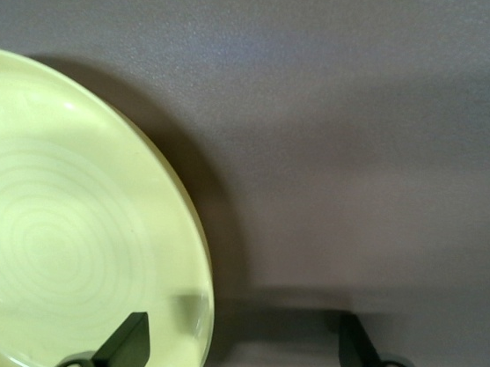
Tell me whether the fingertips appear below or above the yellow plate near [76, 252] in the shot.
below
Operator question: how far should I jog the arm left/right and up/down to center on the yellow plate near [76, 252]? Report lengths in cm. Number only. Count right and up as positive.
[-7.9, 3.7]
